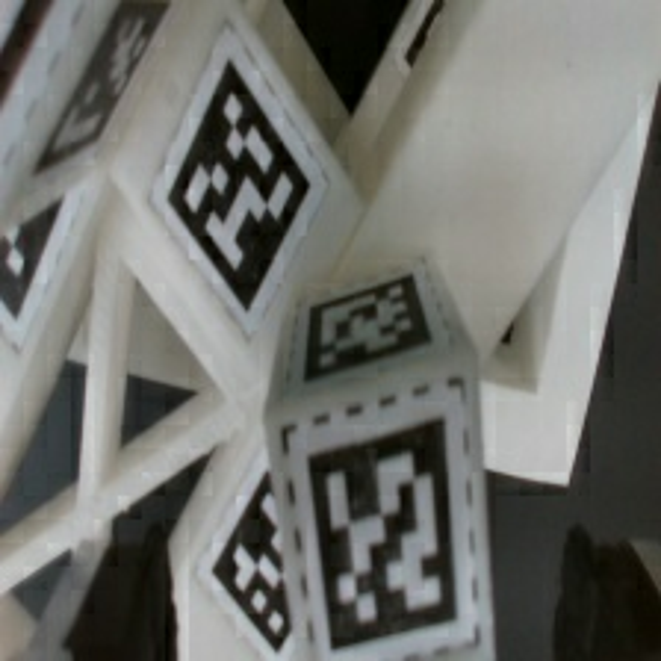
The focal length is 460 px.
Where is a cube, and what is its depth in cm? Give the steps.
Location: (376, 447)
Edges: (272, 467), (478, 456)
Span in pixels = √((478 - 272)² + (467 - 456)²) = 206 px
Real span ≈ 3.0 cm
Distance from the camera = focal length · real span / span in pixels = 460 · 3.0 / 206 = 6.7 cm
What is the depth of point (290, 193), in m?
0.092
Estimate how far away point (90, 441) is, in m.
0.116
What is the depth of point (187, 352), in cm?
17.5
